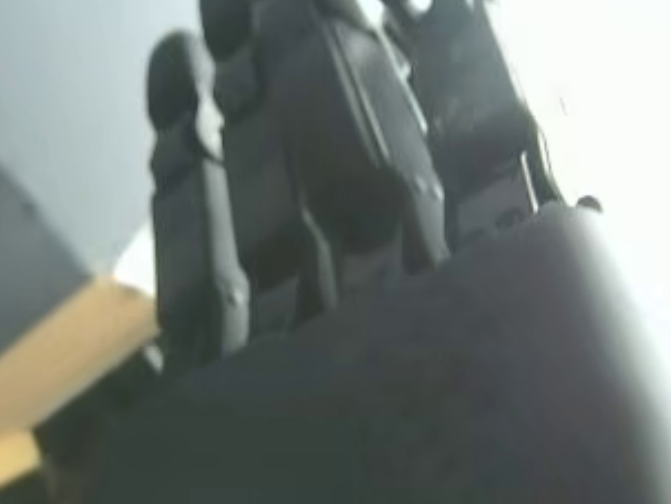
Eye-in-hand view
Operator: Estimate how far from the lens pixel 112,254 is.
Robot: around 25.2 cm
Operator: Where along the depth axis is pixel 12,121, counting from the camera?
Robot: around 26.0 cm
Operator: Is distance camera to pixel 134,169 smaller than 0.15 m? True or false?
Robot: false
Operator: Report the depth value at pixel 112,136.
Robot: around 25.8 cm
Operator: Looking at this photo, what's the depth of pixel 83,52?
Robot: around 26.3 cm
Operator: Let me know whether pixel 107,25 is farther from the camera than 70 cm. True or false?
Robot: false
